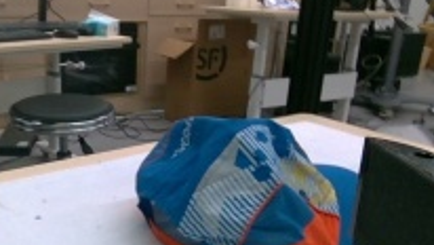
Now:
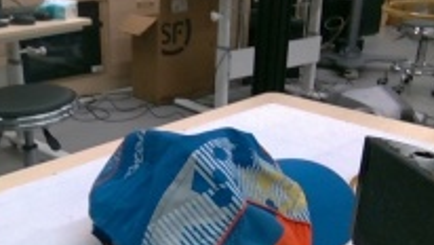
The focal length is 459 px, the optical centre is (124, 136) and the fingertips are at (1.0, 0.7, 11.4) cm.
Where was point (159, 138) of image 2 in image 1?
[206, 122]
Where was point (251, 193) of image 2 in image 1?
[286, 181]
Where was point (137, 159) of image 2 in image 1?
[184, 143]
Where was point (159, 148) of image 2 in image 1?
[205, 132]
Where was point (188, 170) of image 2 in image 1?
[233, 148]
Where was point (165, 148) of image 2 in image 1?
[211, 131]
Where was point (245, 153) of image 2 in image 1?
[283, 144]
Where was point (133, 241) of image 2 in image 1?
[178, 209]
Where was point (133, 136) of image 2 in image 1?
[181, 124]
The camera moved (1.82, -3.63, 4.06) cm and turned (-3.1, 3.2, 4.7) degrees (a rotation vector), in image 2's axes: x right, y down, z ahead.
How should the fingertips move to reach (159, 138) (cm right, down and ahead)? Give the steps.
In image 1: (206, 122)
Lens distortion: small
Without the rotation = (206, 122) rotated by (3.1, -3.2, -4.7) degrees = (178, 92)
Shift in y = 92 - 138 = -46 px
Pixels from centre = 92 - 136 = -44 px
Depth = (focal length × move down - pixels from centre × move ahead) / shift = (459 × (-3.63) - (-44) × 4.06) / (-46) = (-1666.17 - (-178.64)) / (-46) = -1487.53 / (-46) = 32.3 cm
Right of the camera = (x - centre x) × depth / focal length = (159 - 124) × 32.3 / 459 = 2.5 cm
Down from the camera = (y - centre y) × depth / focal length = (138 - 136) × 32.3 / 459 = 0.1 cm
Offset = (right, down, depth) - fingertips = (2.5, 0.1, 32.3) - (1.0, 0.7, 11.4) = (1.5, -0.6, 20.9) cm
Between the fingers? no
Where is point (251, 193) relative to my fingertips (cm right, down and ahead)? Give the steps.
In image 1: (286, 181)
Lens distortion: small
Without the rotation = (286, 181) rotated by (3.1, -3.2, -4.7) degrees = (259, 143)
Shift in y = 143 - 193 = -50 px
Pixels from centre = 143 - 136 = 7 px
Depth = (focal length × move down - pixels from centre × move ahead) / shift = (459 × (-3.63) - 7 × 4.06) / (-50) = (-1666.17 - 28.42) / (-50) = -1694.59 / (-50) = 33.9 cm
Right of the camera = (x - centre x) × depth / focal length = (251 - 124) × 33.9 / 459 = 9.4 cm
Down from the camera = (y - centre y) × depth / focal length = (193 - 136) × 33.9 / 459 = 4.2 cm
Offset = (right, down, depth) - fingertips = (9.4, 4.2, 33.9) - (1.0, 0.7, 11.4) = (8.4, 3.5, 22.5) cm
Between the fingers? no
